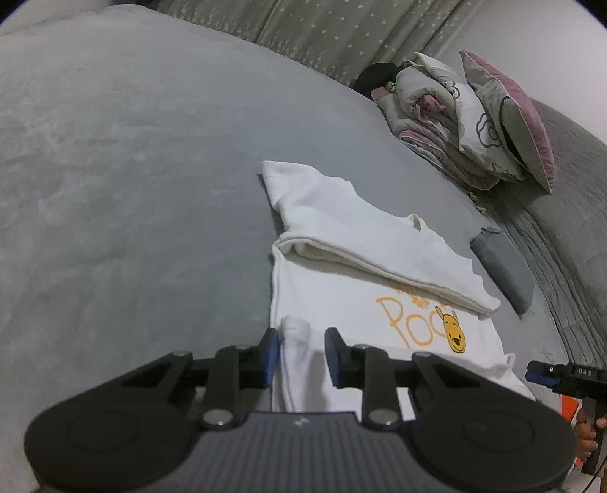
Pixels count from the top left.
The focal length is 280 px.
dist the starred curtain seen at (323, 34) to the white T-shirt seen at (341, 310) = 2.302m
the white T-shirt seen at (341, 310) depth value = 0.218m
the point at (292, 35) distance from the point at (484, 400) = 2.386m
range offset the starred curtain seen at (323, 34) behind the point at (422, 222) = 1.210m
the point at (382, 99) distance to camera = 1.191m
the point at (245, 304) depth value = 0.182m
relative depth the point at (301, 95) wrt the point at (484, 400) = 0.542m
